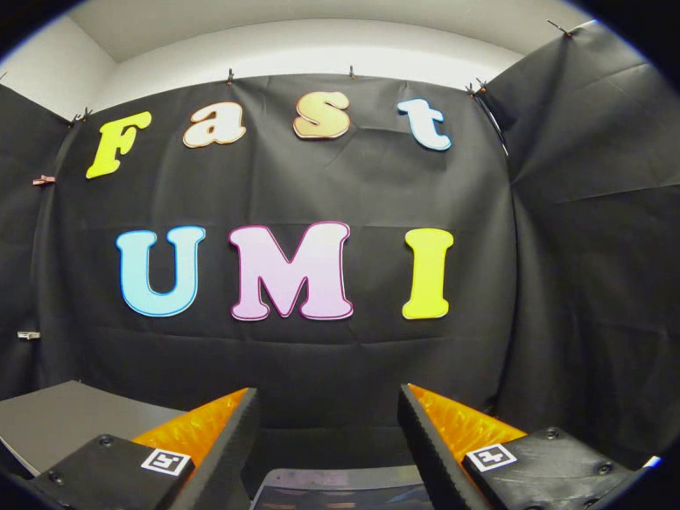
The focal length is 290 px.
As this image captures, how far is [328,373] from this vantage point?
79.6 centimetres

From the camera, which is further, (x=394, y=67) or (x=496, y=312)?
(x=394, y=67)

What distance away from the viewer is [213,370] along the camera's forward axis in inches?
30.06

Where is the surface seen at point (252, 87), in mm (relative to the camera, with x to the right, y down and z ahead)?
(-339, -788, 928)

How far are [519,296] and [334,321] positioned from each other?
0.66 metres

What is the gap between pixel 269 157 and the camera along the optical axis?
88.6cm

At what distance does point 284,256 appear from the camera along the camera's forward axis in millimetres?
848

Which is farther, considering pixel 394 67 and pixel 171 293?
pixel 394 67

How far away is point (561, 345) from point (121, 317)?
1433 mm

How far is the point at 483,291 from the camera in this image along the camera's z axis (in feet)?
2.90

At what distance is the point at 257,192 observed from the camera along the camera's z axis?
86.7 cm

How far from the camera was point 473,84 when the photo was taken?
1.08 metres

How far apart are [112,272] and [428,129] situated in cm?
130.3

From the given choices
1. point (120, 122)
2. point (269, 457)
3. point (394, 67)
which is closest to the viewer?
point (269, 457)

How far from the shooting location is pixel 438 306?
867 mm

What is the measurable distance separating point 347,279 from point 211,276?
414mm

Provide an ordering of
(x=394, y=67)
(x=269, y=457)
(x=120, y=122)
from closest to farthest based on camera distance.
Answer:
(x=269, y=457)
(x=120, y=122)
(x=394, y=67)

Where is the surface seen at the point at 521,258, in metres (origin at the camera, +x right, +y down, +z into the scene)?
(0.653, 0.001, 0.888)

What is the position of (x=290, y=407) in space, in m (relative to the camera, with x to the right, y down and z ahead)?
(-0.150, 0.540, 0.764)

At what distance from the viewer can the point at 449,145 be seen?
0.99 meters

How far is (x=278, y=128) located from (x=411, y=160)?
487 mm

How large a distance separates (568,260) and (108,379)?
5.390ft

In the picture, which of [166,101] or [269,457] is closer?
[269,457]
